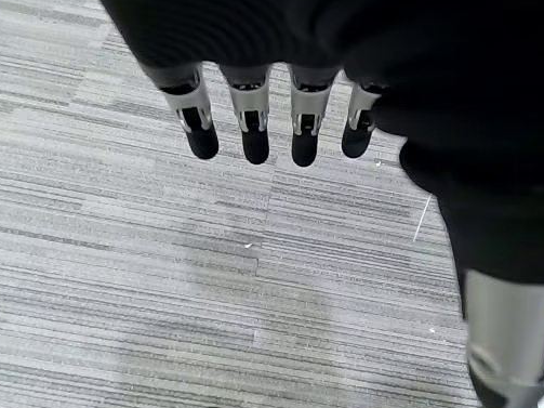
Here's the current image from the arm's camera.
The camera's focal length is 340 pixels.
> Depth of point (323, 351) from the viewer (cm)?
It's about 55.1 cm away.
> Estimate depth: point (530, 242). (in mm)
It's roughly 42 mm from the lens.
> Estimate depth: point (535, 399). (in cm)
Roughly 6.0 cm from the viewpoint.
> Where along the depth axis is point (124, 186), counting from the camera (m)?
0.676 m, roughly.
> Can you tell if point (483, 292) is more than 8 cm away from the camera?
no
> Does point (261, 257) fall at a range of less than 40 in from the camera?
yes
